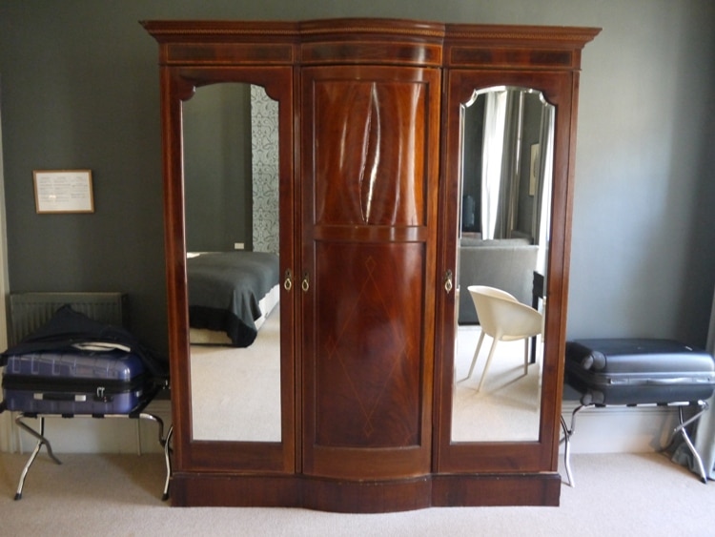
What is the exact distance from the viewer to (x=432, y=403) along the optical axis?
237 centimetres

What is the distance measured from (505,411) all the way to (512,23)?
5.96ft

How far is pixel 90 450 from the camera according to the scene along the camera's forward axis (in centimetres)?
294

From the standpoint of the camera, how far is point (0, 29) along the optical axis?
8.80ft

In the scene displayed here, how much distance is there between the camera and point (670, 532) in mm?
2330

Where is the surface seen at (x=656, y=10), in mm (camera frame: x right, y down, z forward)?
(1455, -1253, 2742)

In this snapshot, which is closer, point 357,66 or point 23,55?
point 357,66

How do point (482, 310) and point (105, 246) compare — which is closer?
point (482, 310)

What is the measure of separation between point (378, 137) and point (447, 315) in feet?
2.54

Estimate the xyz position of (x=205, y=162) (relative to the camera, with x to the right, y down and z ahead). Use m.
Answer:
(-0.62, -0.43, 2.29)

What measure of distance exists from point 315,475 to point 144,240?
1.41 meters

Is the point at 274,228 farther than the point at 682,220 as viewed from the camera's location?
No

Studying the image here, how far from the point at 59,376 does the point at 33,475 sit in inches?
25.7

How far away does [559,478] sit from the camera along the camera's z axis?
8.09 feet

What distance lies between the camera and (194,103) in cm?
224

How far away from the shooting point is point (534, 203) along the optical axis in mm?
2369

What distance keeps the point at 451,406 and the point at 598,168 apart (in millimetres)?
1427

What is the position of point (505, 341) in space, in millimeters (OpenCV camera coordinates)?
(639, 316, 2426)

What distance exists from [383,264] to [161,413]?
1503 millimetres

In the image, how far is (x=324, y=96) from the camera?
7.07 ft

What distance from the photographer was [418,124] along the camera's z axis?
2.19 m
